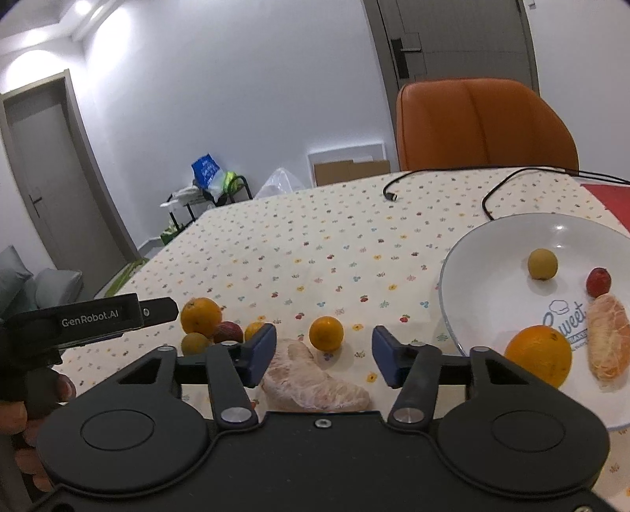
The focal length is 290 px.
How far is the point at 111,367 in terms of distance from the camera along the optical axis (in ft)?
0.790

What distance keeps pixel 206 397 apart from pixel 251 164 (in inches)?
72.23

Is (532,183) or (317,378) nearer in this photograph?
(317,378)

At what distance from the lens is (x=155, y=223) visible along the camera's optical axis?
7.746ft

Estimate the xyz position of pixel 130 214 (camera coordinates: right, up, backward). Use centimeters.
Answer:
(-183.3, 43.2, -233.3)

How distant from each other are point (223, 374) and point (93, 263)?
113.08 inches

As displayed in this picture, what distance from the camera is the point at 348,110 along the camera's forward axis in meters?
1.503

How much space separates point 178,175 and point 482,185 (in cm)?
218.3

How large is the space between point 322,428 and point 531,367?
126 mm

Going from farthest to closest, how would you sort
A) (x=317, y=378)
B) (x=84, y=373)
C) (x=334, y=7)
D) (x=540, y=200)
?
(x=334, y=7)
(x=540, y=200)
(x=84, y=373)
(x=317, y=378)

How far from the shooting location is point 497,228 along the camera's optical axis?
223 millimetres

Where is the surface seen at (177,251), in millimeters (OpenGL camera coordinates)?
(-242, 14, -445)

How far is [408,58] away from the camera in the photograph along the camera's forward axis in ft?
4.071

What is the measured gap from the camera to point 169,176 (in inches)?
80.10

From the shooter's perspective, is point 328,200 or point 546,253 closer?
point 546,253

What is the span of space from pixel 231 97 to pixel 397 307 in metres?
1.839

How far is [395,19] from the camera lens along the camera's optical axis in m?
1.121

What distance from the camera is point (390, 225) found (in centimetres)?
34.3

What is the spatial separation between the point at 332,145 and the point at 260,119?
48.1 centimetres

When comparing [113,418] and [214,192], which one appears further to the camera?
[214,192]

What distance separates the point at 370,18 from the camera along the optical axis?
115.1cm

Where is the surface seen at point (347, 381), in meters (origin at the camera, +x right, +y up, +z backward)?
(0.015, -0.078, -0.177)

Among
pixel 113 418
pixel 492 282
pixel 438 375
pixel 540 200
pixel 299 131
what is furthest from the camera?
pixel 299 131
